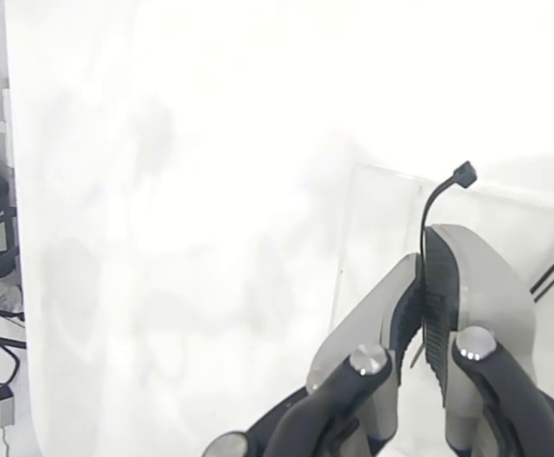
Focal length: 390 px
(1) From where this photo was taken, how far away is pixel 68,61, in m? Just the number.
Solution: 0.379
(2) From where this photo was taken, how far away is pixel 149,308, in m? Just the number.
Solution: 0.325
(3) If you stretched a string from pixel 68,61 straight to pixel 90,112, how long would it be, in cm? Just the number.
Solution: 4.8
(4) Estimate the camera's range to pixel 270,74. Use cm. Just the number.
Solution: 21.8
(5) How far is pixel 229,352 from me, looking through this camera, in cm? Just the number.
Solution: 26.2
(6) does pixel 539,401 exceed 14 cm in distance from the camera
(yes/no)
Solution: no
